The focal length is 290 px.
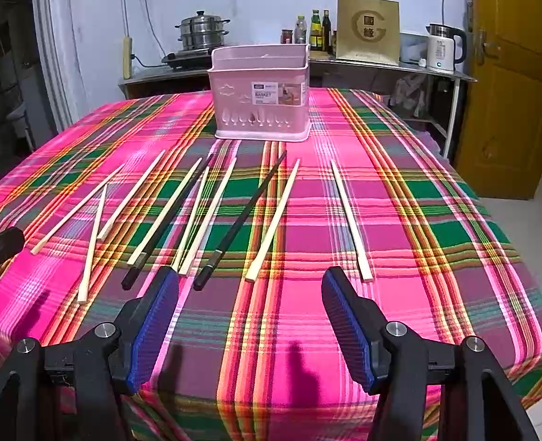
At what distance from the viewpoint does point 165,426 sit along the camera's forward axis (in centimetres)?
15.7

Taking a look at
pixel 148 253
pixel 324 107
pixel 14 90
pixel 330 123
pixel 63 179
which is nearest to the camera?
pixel 148 253

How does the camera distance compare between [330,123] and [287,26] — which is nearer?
[330,123]

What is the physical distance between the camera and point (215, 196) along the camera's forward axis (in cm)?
29.9

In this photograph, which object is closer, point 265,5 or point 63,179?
point 63,179

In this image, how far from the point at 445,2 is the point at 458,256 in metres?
1.84

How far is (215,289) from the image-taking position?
0.675 ft

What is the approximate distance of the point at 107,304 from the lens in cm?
18.9

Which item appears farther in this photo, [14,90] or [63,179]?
[14,90]

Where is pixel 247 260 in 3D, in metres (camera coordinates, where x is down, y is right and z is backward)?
(0.032, -0.019, -0.229)

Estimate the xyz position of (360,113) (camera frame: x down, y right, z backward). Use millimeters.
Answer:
(-205, 177, -517)

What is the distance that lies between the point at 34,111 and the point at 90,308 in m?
2.04

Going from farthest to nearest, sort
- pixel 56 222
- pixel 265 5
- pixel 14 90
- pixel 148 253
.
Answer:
pixel 14 90 → pixel 265 5 → pixel 56 222 → pixel 148 253

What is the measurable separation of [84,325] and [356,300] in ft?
0.62

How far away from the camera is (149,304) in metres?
0.09

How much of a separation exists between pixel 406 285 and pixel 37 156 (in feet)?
2.14

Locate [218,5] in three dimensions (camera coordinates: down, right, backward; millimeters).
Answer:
(-1292, -295, -1365)

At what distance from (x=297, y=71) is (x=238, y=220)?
8.87 inches

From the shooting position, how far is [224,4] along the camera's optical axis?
136.2 centimetres

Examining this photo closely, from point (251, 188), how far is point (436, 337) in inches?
9.15

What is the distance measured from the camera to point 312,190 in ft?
1.00

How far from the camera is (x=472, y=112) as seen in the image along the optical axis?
1.18m

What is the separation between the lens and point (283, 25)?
1410 mm
